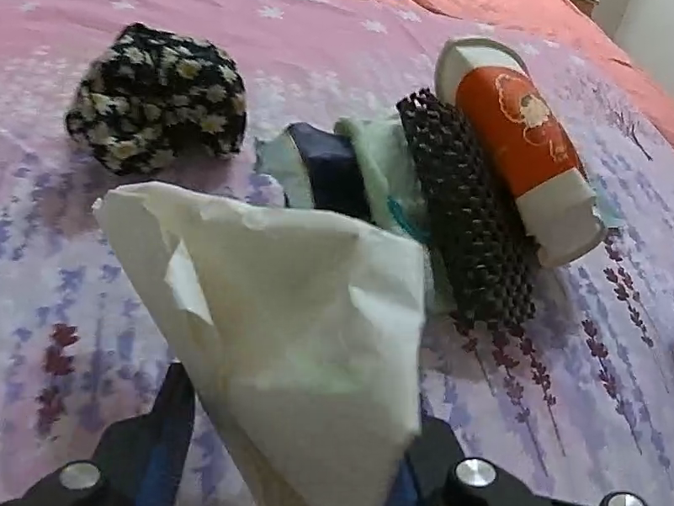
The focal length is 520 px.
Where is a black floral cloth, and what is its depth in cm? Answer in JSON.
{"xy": [163, 93], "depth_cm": 19.3}
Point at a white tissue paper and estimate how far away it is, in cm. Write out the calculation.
Location: (289, 317)
Opposite edges: (199, 397), (423, 269)
Size in pixels = sqrt((423 - 199)^2 + (397 - 269)^2) = 258 px
Physical size ≈ 5.2 cm
Distance from the camera = focal length * physical size / size in pixels = 520 * 5.2 / 258 = 10.5 cm
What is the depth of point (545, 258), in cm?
18.4
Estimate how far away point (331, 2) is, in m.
0.38
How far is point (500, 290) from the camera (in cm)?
16.4
